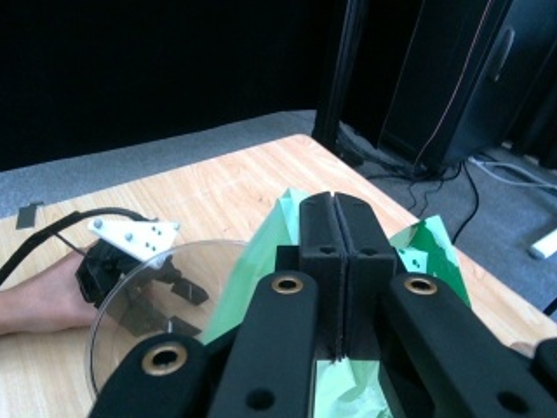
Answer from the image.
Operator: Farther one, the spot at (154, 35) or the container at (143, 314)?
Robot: The spot at (154, 35).
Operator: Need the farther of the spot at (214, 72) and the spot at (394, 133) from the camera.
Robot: The spot at (394, 133).
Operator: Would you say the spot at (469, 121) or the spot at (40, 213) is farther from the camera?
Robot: The spot at (469, 121).
